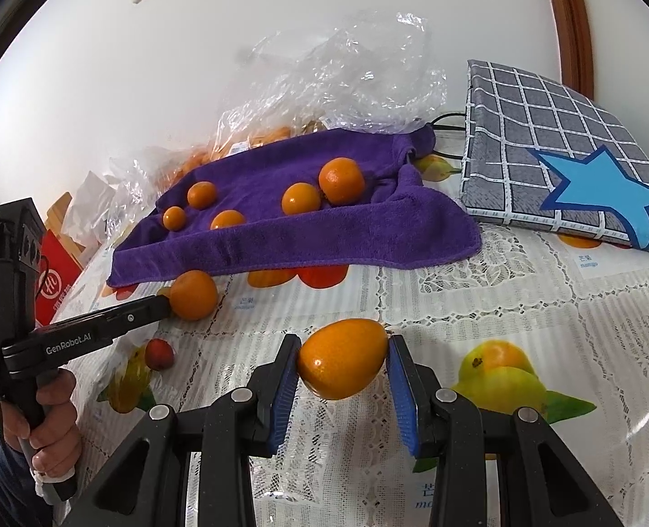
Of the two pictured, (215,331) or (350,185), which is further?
(350,185)

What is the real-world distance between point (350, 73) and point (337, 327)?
0.369m

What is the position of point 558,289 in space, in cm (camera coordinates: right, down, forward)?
(14.0, 1.4, 12.4)

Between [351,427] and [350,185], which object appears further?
[350,185]

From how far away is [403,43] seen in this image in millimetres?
241

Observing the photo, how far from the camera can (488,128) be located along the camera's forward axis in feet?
0.743

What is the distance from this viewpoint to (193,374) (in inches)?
6.38

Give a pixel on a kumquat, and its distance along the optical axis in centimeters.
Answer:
(343, 358), 10.1 centimeters

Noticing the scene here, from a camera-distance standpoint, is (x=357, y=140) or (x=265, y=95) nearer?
(x=357, y=140)

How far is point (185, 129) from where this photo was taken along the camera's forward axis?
0.538 m

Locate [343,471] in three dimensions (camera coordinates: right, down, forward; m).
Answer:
(0.007, 0.090, 0.097)

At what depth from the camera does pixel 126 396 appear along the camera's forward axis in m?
0.157

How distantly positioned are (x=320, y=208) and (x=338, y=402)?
0.161 meters

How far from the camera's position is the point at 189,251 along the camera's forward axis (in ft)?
0.742

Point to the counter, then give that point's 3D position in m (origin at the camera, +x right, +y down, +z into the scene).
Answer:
[496,306], at (0.096, 0.024, 0.134)

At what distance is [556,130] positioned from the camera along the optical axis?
20.6 cm

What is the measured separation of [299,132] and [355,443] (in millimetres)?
410

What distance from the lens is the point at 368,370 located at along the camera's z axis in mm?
103

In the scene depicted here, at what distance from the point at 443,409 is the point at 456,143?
0.326 meters
